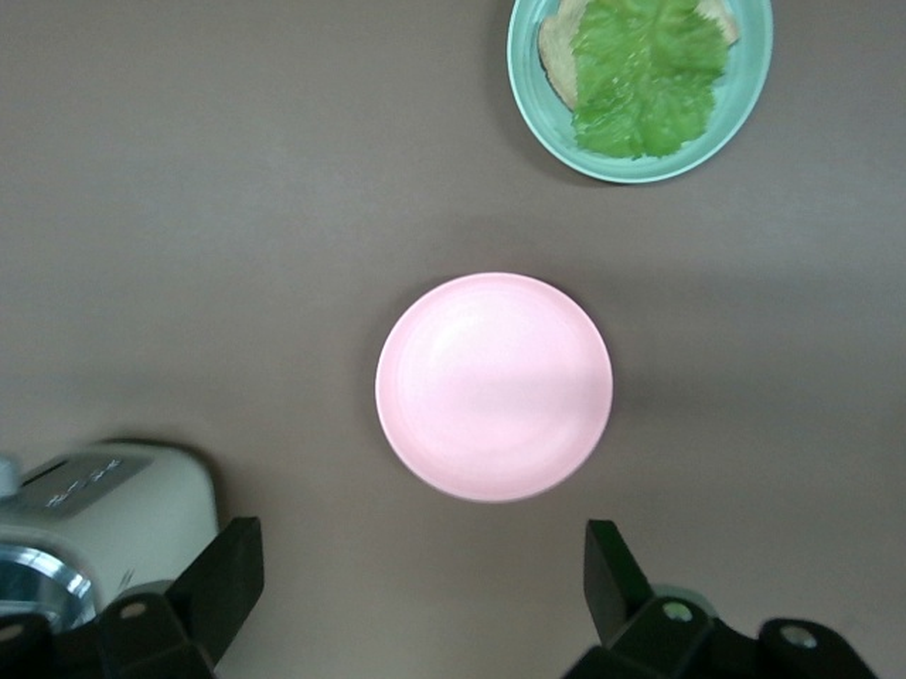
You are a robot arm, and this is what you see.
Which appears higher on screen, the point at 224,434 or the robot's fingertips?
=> the point at 224,434
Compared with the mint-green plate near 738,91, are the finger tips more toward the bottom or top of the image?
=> bottom
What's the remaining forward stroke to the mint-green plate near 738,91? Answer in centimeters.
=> 28.2
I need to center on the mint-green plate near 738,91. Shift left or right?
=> right
